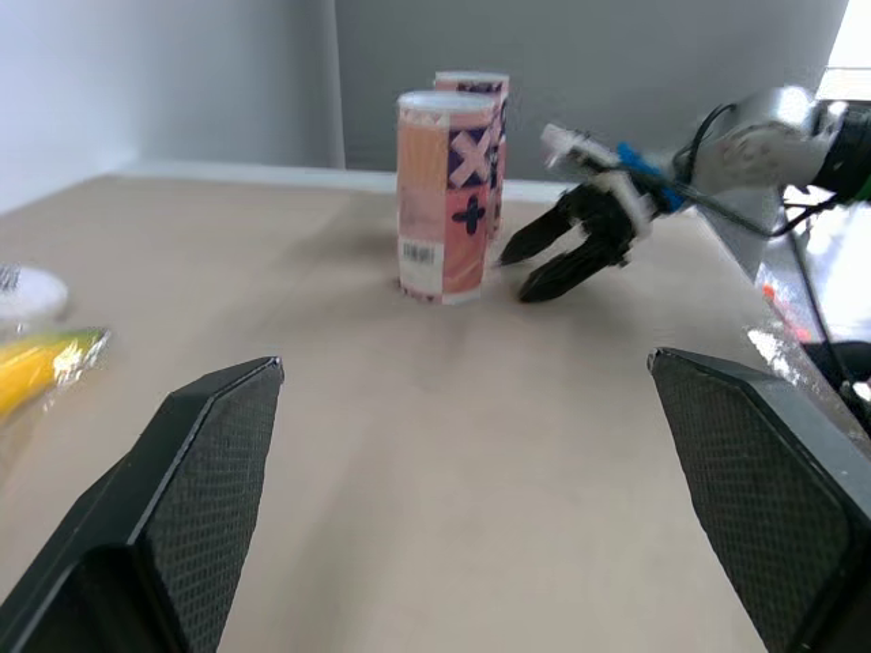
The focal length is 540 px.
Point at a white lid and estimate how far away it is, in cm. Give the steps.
Location: (428, 101)
Opposite edges: (399, 102), (494, 102)
Apparent span = 494 − 399 = 95 px
Actual span ≈ 6.9 cm
Depth = focal length × actual span / apparent span = 540 × 6.9 / 95 = 39.2 cm
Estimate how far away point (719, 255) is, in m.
0.531
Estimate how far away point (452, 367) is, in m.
0.363
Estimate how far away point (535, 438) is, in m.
0.300
